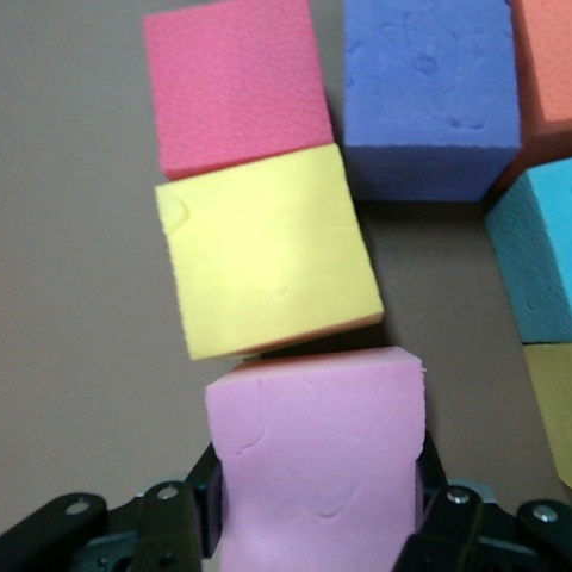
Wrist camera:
Q1. Camera distance of the pink block near (x=235, y=72)?
A1. 15.8 cm

Q2. Width of the yellow block near (x=272, y=267) please.
A2. 6.1 cm

Q3. Can you tell how far the yellow block near (x=272, y=267) is from the camera?
A3. 14.9 cm

Q4. How far off is the pink block near (x=235, y=72) from the yellow block near (x=272, y=267)?
A4. 7.0 cm

